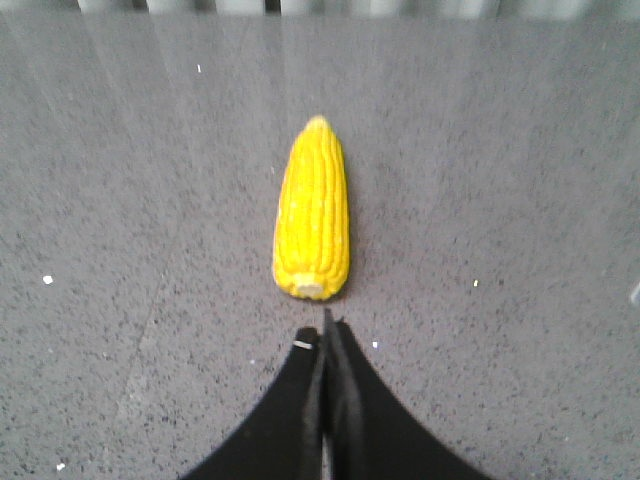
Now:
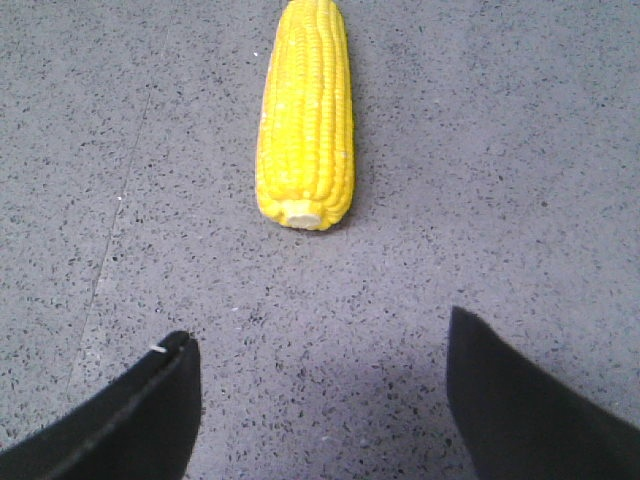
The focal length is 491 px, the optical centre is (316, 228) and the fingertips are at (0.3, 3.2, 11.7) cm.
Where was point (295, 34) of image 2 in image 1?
[304, 155]
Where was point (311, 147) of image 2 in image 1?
[316, 234]
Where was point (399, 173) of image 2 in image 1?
[385, 257]
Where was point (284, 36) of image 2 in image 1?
[296, 157]
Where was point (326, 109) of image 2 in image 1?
[327, 208]
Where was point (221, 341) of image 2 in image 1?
[240, 387]
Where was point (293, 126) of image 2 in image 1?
[303, 219]
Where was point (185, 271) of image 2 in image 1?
[212, 332]
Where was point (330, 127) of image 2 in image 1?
[331, 220]
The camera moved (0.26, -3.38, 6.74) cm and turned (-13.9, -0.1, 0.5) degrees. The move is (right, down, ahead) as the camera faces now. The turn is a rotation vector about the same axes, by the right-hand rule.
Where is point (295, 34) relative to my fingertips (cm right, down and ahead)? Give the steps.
Same point in image 1: (304, 155)
Lens distortion: small
Corrected for the turn = (304, 155) rotated by (13.9, 0.1, -0.5) degrees = (303, 26)
Shift in x = 303 - 295 = 8 px, too small to triangulate
Estimated depth ≈ 28.6 cm
Right of the camera = (x - centre x) * depth / focal length = (295 - 316) * 28.6 / 491 = -1.2 cm
Down from the camera = (y - centre y) * depth / focal length = (34 - 228) * 28.6 / 491 = -11.3 cm
Offset = (right, down, depth) - fingertips = (-1.2, -11.3, 28.6) - (0.3, 3.2, 11.7) = (-1.5, -14.5, 16.9) cm
Would closing now pinch that exact spot? no
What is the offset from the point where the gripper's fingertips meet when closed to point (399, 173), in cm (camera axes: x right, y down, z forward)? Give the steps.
Same point in image 1: (385, 257)
Lens distortion: small
Corrected for the turn = (385, 257) rotated by (13.9, 0.1, -0.5) degrees = (387, 136)
Shift in y = 136 - 173 = -37 px
Pixels from centre = 136 - 228 = -92 px
Depth = (focal length * move down - pixels from centre * move ahead) / shift = (491 * (-3.38) - (-92) * 6.74) / (-37) = (-1659.58 - (-620.08)) / (-37) = -1039.5 / (-37) = 28.1 cm
Right of the camera = (x - centre x) * depth / focal length = (399 - 316) * 28.1 / 491 = 4.8 cm
Down from the camera = (y - centre y) * depth / focal length = (173 - 228) * 28.1 / 491 = -3.1 cm
Offset = (right, down, depth) - fingertips = (4.8, -3.1, 28.1) - (0.3, 3.2, 11.7) = (4.5, -6.3, 16.4) cm
Would closing now pinch that exact spot? no
